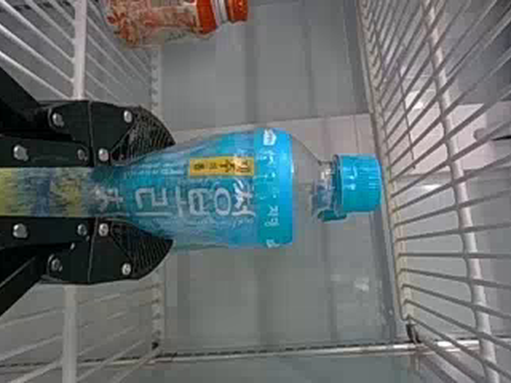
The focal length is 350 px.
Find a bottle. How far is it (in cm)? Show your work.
Pixel: (149, 21)
Opposite edges: (109, 23), (224, 23)
Apparent size = 224 - 109 = 115 px
True size ≈ 10.4 cm
Depth = focal length * true size / apparent size = 350 * 10.4 / 115 = 31.7 cm
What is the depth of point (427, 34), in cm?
26.7
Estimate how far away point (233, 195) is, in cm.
16.0
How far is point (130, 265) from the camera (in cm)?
16.3
